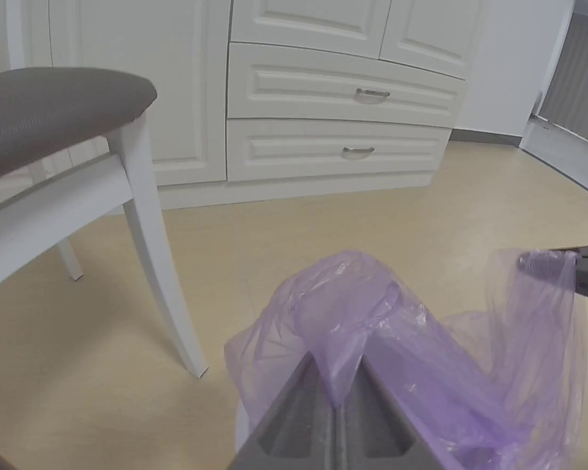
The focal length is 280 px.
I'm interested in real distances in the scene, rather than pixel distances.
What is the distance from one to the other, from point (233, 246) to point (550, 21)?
258.4 cm

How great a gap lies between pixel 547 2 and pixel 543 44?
32.6cm

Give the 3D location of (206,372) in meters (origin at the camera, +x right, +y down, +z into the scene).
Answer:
(-0.151, 0.232, 0.442)

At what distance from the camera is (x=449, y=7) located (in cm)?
56.8

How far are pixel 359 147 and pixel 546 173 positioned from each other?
5.665ft

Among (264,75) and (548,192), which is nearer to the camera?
(264,75)

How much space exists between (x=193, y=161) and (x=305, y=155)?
12.20 inches

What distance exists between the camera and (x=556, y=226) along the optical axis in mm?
899

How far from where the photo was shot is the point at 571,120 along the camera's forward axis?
3.605 meters

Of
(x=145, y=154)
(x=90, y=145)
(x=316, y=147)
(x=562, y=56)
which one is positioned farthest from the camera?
(x=562, y=56)

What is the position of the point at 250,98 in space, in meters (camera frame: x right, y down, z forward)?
(-0.113, -0.326, 0.622)

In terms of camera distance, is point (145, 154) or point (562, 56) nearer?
point (145, 154)

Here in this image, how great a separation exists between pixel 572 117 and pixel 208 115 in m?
6.817

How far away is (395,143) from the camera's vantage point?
2.749 feet

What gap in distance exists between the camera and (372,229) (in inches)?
30.97

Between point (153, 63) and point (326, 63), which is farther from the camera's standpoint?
point (326, 63)

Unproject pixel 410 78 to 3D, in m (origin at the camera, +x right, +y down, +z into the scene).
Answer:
(0.338, -0.463, 0.694)

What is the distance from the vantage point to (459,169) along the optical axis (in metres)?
1.233

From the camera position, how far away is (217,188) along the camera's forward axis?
0.778 meters

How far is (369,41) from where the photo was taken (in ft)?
1.967

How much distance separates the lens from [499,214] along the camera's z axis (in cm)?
92.6

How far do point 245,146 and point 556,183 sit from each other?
1.967 metres

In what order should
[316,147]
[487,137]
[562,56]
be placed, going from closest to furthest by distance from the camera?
[316,147]
[487,137]
[562,56]
